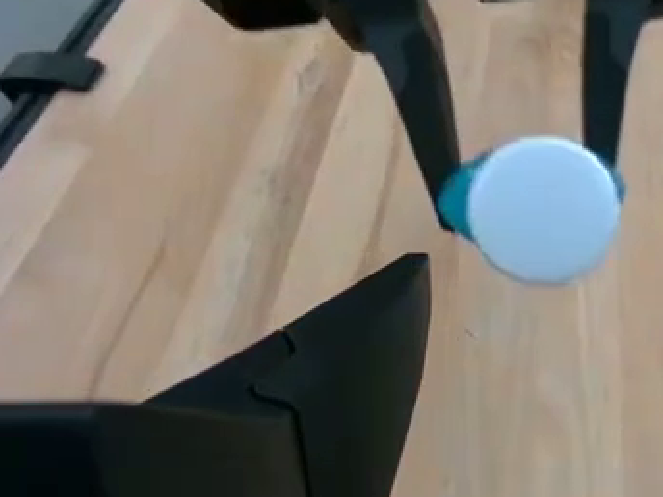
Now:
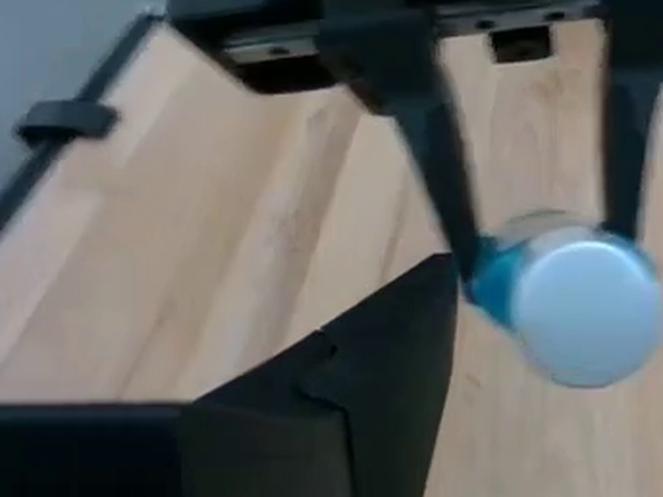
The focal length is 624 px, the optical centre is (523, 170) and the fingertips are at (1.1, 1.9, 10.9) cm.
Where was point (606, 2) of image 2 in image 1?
out of view
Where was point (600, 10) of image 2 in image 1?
out of view
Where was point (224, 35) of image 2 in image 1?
out of view
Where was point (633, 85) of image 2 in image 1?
[613, 15]
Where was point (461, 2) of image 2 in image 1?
out of view
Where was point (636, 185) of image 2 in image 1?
[617, 116]
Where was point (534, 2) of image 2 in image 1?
out of view
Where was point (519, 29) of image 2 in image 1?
out of view
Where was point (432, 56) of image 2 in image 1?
out of view
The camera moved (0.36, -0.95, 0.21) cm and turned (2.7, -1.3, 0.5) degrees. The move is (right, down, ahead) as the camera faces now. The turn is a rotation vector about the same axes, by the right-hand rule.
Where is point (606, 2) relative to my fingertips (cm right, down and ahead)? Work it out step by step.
Same point in image 1: out of view, so can't triangulate
Depth: about 15.3 cm
Right of the camera = (x - centre x) * depth / focal length = (606 - 523) * 15.3 / 624 = 2.0 cm
Down from the camera = (y - centre y) * depth / focal length = (2 - 170) * 15.3 / 624 = -4.1 cm
Offset = (right, down, depth) - fingertips = (2.0, -4.1, 15.3) - (1.1, 1.9, 10.9) = (0.9, -6.0, 4.4) cm
Would closing now pinch that exact spot? no
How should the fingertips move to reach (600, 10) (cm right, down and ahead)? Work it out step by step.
Same point in image 1: out of view, so can't triangulate
Depth: about 17.5 cm
Right of the camera = (x - centre x) * depth / focal length = (600 - 523) * 17.5 / 624 = 2.2 cm
Down from the camera = (y - centre y) * depth / focal length = (10 - 170) * 17.5 / 624 = -4.5 cm
Offset = (right, down, depth) - fingertips = (2.2, -4.5, 17.5) - (1.1, 1.9, 10.9) = (1.1, -6.4, 6.6) cm
Would closing now pinch that exact spot? no
